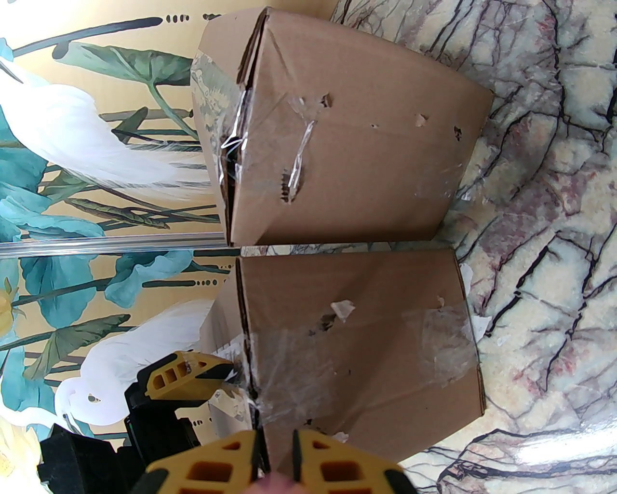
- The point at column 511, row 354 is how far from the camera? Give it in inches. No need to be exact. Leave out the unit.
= 6
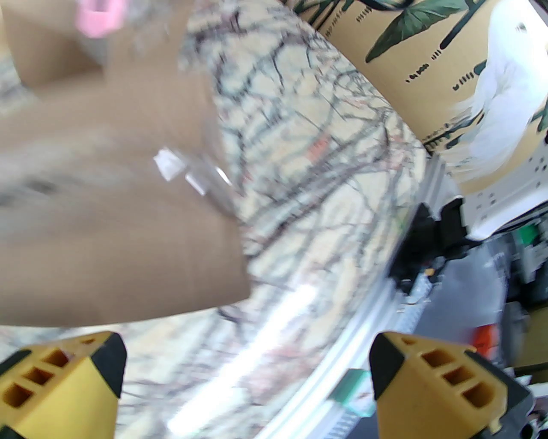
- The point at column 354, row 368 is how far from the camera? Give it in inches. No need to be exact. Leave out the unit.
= 14
